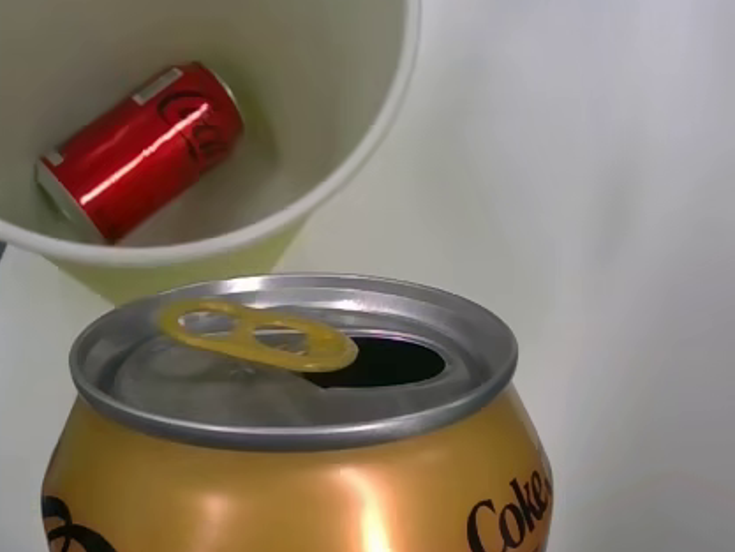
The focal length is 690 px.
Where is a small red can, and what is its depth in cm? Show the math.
Pixel: (143, 150)
Endpoints: (62, 212), (229, 92)
Span in pixels = √((229 − 62)² + (212 − 92)²) = 206 px
Actual span ≈ 12.5 cm
Depth = focal length × actual span / span in pixels = 690 × 12.5 / 206 = 41.9 cm
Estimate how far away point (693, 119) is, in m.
0.539
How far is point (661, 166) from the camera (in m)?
0.528
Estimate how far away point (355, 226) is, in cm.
48.8
